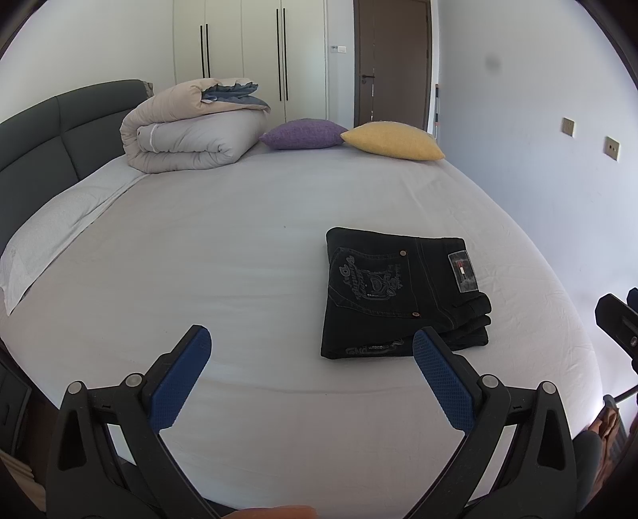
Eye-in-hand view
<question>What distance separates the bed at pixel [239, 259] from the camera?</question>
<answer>Around 0.57 m</answer>
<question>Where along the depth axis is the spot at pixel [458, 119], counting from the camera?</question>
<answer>Around 2.41 m</answer>
